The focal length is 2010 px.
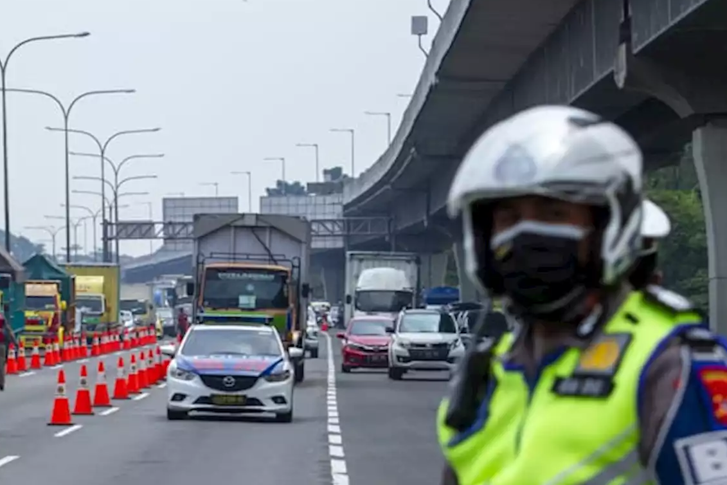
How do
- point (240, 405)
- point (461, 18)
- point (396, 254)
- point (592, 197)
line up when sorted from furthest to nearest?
point (396, 254), point (461, 18), point (240, 405), point (592, 197)

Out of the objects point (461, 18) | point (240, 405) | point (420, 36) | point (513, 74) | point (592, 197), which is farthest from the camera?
point (420, 36)

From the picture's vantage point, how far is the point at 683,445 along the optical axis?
3069 mm

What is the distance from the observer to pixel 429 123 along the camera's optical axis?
54210mm

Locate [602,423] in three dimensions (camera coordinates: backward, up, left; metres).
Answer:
(-3.14, -0.28, -0.37)

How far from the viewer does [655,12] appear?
27479 millimetres

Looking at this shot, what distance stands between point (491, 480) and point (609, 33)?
91.6 feet

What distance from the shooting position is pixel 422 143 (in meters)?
59.0

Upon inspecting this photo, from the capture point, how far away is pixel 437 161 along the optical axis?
6253cm

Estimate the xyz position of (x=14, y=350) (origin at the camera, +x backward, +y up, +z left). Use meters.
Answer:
(-52.29, -2.81, 9.12)

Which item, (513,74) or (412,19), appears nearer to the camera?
(513,74)

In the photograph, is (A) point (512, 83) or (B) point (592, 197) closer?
(B) point (592, 197)

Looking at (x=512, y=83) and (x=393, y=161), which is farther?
(x=393, y=161)

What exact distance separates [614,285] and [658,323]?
4.7 inches

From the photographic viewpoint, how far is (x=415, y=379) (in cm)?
4798

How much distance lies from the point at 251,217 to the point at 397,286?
27.7 meters

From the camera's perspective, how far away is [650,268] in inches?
140

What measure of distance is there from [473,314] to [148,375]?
277 inches

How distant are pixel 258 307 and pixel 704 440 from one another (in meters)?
37.8

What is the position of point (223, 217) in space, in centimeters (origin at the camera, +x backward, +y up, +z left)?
(-4369, 54, 306)

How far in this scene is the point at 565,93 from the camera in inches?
1393

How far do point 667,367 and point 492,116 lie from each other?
148 feet

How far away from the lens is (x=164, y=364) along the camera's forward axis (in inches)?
1822
